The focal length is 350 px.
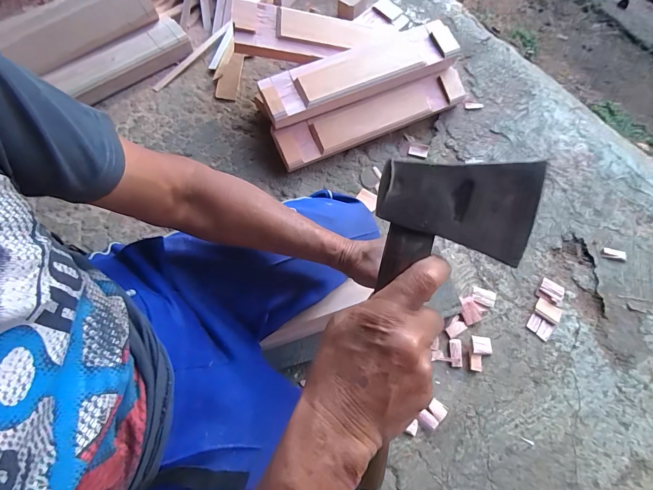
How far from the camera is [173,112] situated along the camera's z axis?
36.14 inches

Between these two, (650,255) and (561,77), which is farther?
(561,77)

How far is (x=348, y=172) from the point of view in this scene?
874 millimetres

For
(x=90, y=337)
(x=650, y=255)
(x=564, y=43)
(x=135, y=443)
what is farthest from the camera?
(x=564, y=43)

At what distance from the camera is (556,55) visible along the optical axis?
3.827ft

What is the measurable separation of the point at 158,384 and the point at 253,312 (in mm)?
171

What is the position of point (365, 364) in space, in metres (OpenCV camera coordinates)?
(0.027, 0.082, 0.236)

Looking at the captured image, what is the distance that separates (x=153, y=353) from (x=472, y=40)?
116.0cm

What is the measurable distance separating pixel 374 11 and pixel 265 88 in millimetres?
447

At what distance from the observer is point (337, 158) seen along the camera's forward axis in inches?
34.98

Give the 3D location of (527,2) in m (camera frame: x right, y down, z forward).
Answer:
(0.720, -0.868, 1.233)

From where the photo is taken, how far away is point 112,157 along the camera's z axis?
0.980 feet

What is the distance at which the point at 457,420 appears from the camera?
2.205ft

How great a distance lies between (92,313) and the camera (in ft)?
1.03

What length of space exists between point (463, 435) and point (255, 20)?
100.9 cm

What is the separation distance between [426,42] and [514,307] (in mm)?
671

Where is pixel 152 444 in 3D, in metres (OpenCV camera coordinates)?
(-0.177, 0.203, 0.351)

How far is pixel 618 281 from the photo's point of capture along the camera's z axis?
30.42 inches

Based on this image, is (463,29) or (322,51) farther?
(463,29)

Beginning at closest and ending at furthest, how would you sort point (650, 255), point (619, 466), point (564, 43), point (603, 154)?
1. point (619, 466)
2. point (650, 255)
3. point (603, 154)
4. point (564, 43)

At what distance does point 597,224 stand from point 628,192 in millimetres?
135

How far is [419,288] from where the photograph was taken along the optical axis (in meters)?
0.24
